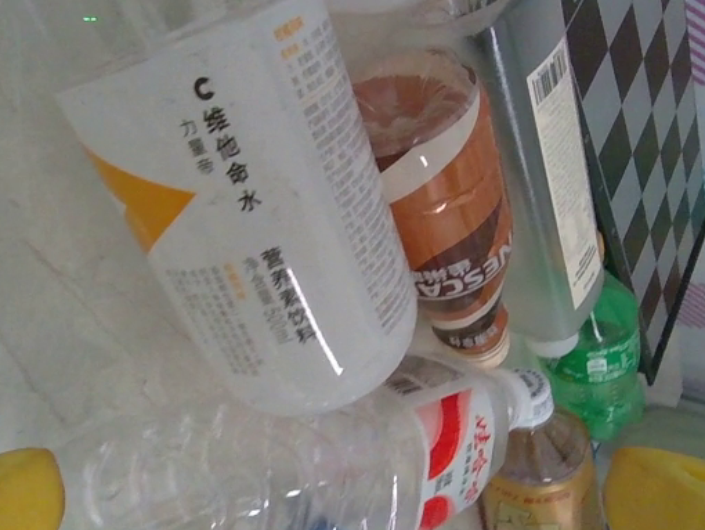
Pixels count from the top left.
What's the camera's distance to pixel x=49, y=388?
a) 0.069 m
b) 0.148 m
b)
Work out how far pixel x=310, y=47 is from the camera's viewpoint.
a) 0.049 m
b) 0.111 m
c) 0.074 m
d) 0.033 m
b)
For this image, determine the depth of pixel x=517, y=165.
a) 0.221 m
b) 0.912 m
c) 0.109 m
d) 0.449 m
a)
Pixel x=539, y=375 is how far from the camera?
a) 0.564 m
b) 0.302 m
b)
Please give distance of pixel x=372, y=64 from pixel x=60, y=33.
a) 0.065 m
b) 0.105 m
b)
